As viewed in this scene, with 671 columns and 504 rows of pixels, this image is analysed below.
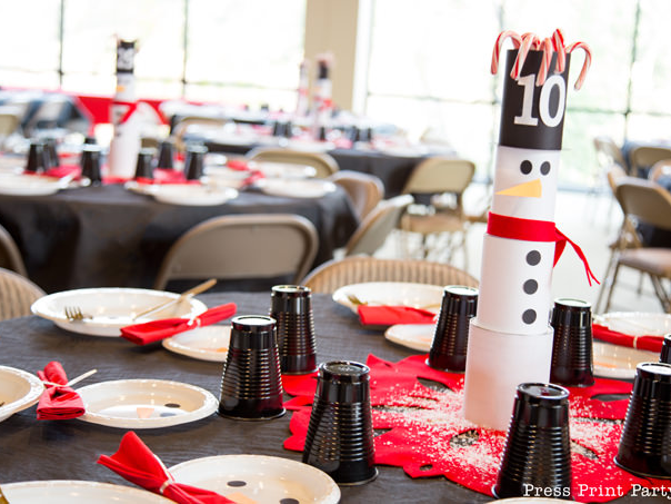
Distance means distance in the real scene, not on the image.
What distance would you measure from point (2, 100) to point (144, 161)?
611cm

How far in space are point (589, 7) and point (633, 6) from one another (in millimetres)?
488

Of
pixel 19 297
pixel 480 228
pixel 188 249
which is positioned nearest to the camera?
pixel 19 297

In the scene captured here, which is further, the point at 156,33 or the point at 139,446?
the point at 156,33

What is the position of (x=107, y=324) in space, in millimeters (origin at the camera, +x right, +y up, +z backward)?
(-359, -113, -1378)

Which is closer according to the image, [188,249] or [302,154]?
[188,249]

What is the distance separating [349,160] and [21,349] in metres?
3.84

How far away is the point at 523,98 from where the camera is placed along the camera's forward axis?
990mm

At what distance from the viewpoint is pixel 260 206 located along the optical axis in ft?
9.32

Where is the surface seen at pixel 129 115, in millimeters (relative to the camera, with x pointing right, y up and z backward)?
(-690, 458, -2938)

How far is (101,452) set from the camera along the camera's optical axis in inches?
37.7

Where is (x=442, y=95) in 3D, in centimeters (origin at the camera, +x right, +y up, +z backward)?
(130, 190, -1063)

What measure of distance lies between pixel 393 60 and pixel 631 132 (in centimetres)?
295

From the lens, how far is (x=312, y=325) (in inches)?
50.6

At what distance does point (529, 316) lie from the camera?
104 cm

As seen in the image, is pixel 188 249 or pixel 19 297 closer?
pixel 19 297

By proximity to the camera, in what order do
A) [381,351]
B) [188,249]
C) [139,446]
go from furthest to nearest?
[188,249] → [381,351] → [139,446]

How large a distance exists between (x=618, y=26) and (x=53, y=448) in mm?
10180

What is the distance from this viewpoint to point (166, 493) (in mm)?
817

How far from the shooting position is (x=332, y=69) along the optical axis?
10016 mm

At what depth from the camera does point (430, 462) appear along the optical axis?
0.98m

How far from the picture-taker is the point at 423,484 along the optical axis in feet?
3.05

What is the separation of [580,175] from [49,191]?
28.9 ft
